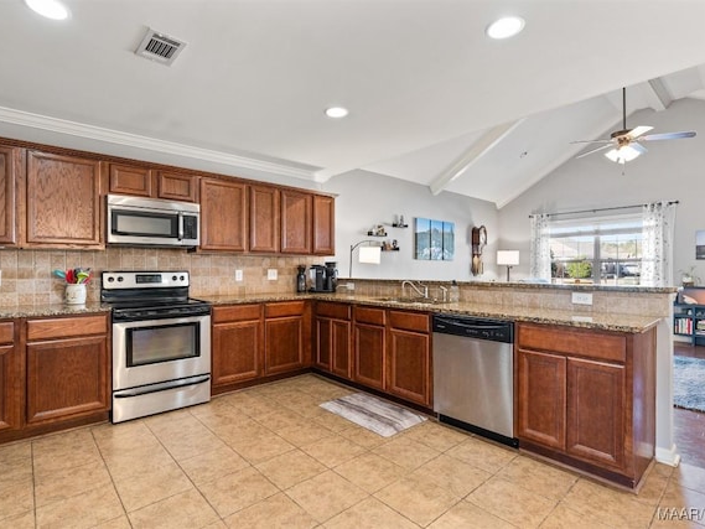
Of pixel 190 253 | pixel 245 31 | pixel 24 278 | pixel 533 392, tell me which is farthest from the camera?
pixel 190 253

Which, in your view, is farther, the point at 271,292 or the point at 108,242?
the point at 271,292

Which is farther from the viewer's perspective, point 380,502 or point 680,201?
point 680,201

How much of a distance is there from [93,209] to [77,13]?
1697 mm

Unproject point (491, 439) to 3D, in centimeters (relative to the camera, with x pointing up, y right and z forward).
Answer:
(-122, 96, 270)

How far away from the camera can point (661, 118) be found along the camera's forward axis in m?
6.83

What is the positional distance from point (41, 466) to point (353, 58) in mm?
3066

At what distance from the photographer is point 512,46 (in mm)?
2091

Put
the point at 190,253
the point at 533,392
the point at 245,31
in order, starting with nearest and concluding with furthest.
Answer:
the point at 245,31 → the point at 533,392 → the point at 190,253

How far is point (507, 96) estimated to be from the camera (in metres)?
2.72

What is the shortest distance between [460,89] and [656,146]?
630 cm

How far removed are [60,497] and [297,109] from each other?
283cm

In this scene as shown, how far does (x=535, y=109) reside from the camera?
297cm

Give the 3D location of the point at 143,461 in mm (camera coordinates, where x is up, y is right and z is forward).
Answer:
(-1227, -1306, 2350)

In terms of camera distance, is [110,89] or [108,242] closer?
[110,89]

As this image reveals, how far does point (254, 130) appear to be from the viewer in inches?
134

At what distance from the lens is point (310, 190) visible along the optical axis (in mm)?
4545

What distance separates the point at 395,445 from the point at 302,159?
10.1 ft

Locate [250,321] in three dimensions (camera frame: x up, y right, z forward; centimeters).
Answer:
(-56, -99, 371)

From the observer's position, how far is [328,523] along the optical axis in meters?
1.82

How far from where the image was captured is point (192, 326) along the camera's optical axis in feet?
10.8

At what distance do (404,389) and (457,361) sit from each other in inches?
24.4

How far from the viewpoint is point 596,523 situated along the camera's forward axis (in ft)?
6.09
